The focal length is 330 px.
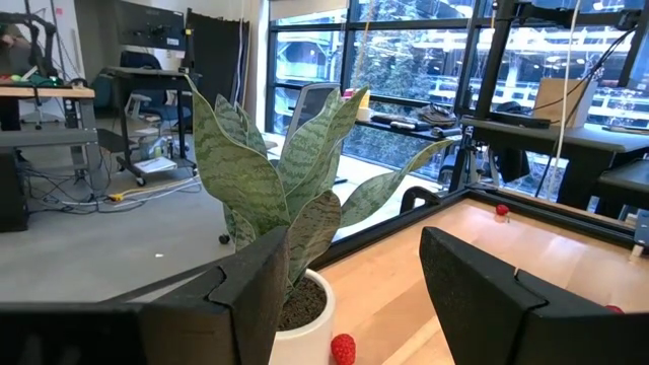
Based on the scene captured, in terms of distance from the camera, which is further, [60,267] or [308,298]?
[60,267]

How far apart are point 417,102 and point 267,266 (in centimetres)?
374.9

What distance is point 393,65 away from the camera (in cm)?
370.3

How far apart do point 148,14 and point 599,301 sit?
3.500m

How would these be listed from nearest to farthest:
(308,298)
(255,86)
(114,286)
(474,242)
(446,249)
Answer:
1. (446,249)
2. (308,298)
3. (474,242)
4. (114,286)
5. (255,86)

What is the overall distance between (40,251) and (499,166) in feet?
11.023

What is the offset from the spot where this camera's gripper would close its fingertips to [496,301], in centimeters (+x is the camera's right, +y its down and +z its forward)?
(2.4, 0.5, -4.3)

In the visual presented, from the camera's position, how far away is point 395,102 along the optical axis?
12.119 feet

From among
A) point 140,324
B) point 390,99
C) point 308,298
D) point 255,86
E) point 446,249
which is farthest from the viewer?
point 255,86

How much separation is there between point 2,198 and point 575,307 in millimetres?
2900

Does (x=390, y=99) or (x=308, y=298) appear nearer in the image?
(x=308, y=298)

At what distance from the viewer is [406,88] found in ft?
11.991

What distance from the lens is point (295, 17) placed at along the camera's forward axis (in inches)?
170.57

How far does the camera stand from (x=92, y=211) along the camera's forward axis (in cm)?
249.0

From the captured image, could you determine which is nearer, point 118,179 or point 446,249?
point 446,249

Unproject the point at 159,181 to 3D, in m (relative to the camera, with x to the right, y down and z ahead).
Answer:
(-1.605, -0.032, 3.117)

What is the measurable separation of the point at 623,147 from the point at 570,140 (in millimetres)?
117

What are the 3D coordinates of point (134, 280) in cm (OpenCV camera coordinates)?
(-106.5, 52.3, 179.0)

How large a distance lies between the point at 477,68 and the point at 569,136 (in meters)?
2.591

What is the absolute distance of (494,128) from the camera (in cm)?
109.9

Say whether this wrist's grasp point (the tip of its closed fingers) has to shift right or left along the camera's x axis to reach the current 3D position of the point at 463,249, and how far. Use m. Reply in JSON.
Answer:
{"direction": "right", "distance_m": 0.025}

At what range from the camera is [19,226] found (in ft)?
7.029

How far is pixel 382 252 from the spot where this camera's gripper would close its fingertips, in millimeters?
412

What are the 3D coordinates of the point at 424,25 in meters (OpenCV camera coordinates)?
(1.014, -1.675, 3.421)

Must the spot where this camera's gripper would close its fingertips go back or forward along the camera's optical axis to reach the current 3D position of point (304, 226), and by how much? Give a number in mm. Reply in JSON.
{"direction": "forward", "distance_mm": 93}

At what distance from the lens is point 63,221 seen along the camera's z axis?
2297 mm

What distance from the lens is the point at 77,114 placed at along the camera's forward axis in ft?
7.585
